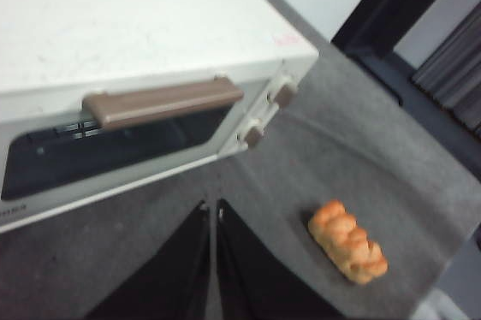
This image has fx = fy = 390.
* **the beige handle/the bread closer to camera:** beige handle
